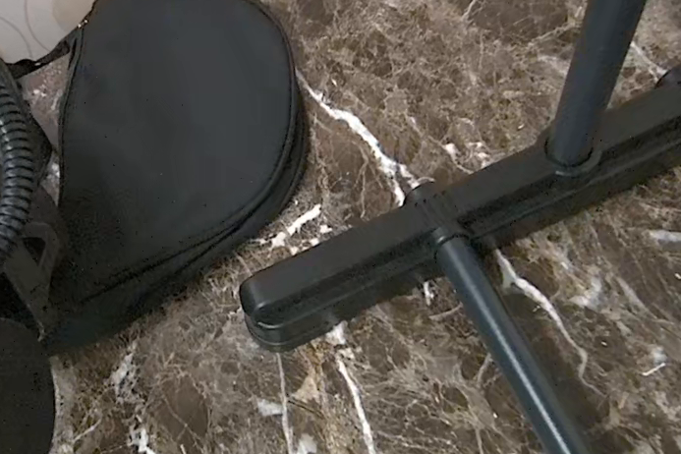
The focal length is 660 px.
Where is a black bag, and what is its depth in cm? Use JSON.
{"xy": [182, 108], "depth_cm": 44.6}
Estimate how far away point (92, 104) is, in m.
0.465
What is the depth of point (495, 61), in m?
0.437
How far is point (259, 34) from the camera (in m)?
0.458
